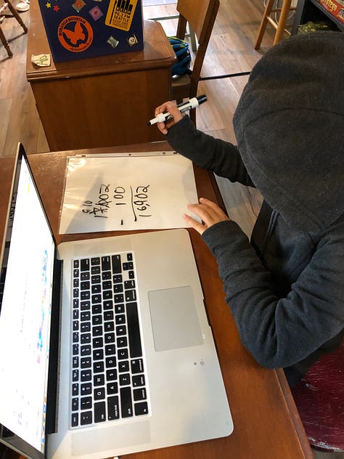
Depth of the laptop keyboard from the viewer? About 32.3 in.
If I'm looking through this camera, how far away is the laptop hinge? I'd say 31.4 in.
Range to the black keyboard key at pixel column 133, row 330? I'd estimate 32.6 in.
Any idea how far the hoodie sleeve at pixel column 207, row 152 is from the dry erase marker at pixel column 180, row 108? The distance is about 4.3 in.
whether the spot at pixel column 105, row 33 is farther from the viewer than the hoodie sleeve at pixel column 207, row 152
Yes or no? Yes
